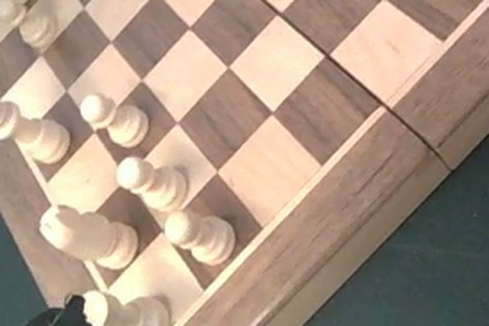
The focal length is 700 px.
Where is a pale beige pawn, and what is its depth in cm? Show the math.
Position in the image: (122, 122)
Edge pixels: (81, 102), (145, 135)
Apparent size = sqrt((145 - 81)**2 + (135 - 102)**2) = 72 px
True size ~ 2.8 cm
Depth = focal length * true size / apparent size = 700 * 2.8 / 72 = 27.2 cm
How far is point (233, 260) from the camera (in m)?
0.239
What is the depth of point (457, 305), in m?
0.225
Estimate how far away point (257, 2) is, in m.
0.280
